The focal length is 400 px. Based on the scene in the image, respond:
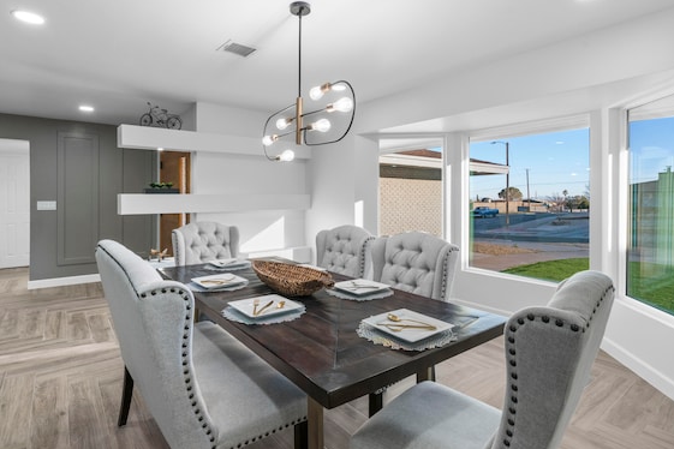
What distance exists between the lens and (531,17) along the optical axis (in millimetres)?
2534

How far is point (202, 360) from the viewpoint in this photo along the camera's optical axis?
172 centimetres

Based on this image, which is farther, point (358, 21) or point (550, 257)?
point (550, 257)

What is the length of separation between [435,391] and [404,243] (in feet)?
3.95

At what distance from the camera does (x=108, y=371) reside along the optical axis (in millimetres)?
2768

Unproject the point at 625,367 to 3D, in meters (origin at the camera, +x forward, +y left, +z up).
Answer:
(2.92, -2.09, -1.04)

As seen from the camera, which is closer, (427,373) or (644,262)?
(427,373)

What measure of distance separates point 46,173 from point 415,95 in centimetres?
505

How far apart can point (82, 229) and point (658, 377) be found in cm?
667

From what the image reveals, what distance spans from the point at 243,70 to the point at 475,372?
121 inches

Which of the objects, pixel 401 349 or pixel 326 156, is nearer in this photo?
pixel 401 349

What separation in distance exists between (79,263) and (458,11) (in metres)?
5.88

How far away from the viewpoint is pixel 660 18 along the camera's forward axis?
2449 millimetres

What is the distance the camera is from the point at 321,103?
466 centimetres

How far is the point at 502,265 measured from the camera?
4.24 m

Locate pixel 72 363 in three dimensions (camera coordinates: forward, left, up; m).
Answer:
(2.89, 1.98, -1.04)

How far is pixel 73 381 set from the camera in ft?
8.57

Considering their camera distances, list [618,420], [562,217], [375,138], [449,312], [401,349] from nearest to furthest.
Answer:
1. [401,349]
2. [449,312]
3. [618,420]
4. [562,217]
5. [375,138]

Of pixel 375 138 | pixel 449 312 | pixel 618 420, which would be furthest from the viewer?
pixel 375 138

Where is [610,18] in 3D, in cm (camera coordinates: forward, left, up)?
(256, -172, 130)

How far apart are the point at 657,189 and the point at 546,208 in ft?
3.42

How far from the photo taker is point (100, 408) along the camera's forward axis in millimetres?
2265

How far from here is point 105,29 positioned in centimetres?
266
